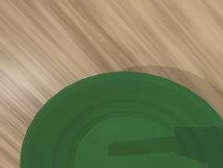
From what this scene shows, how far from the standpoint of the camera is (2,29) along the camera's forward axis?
138 millimetres

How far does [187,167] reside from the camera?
120 millimetres

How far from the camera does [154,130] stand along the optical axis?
0.122 metres

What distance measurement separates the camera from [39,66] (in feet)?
0.447

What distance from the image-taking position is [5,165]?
0.154 meters

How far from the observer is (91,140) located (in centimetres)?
13.2

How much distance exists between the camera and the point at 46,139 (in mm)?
126

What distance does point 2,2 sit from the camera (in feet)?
0.442
